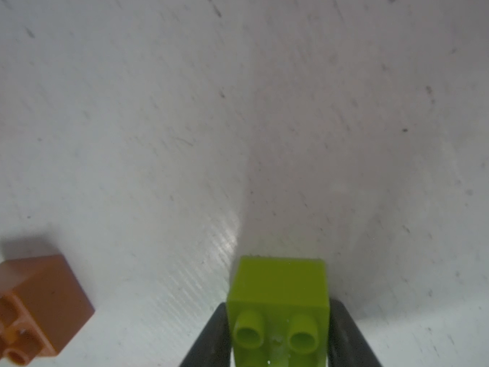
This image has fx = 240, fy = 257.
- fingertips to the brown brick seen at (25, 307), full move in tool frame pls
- 0.086 metres left, 0.011 metres up, 0.007 metres back
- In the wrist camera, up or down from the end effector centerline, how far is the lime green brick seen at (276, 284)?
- 0.024 metres up
